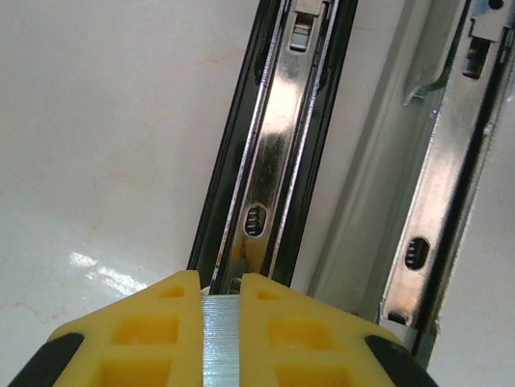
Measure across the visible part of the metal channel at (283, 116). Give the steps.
Physical size ≈ 1.6 cm
Opposite edges: (257, 110), (308, 122)
Apparent size = √((308 - 257)² + (122 - 110)²) = 52 px
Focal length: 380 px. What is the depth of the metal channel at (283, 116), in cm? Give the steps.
Depth = focal length × physical size / apparent size = 380 × 1.6 / 52 = 11.7 cm
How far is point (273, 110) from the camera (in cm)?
11.5
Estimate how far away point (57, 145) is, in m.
0.15
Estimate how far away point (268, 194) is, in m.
0.11
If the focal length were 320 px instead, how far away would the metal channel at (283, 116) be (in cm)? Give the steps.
Depth = focal length × physical size / apparent size = 320 × 1.6 / 52 = 9.8 cm
